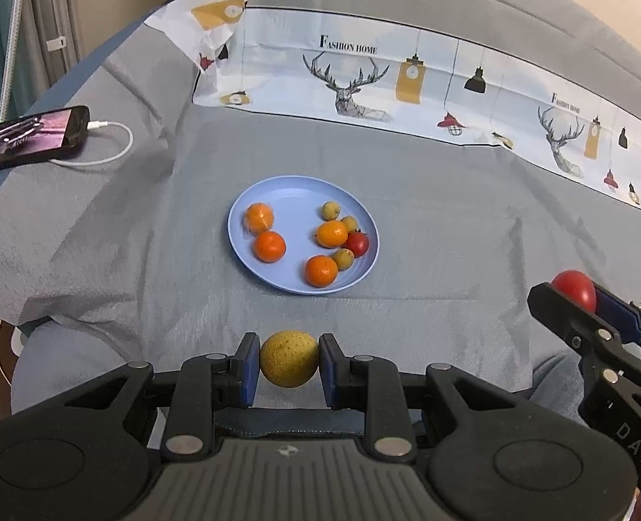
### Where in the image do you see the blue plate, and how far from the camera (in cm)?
(297, 195), 50.2 cm

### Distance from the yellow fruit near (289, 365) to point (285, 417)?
About 25.1 cm.

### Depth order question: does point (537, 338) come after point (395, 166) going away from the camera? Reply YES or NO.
NO.

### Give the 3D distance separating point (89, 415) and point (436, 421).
About 8.2 cm.

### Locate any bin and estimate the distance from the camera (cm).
Not found.

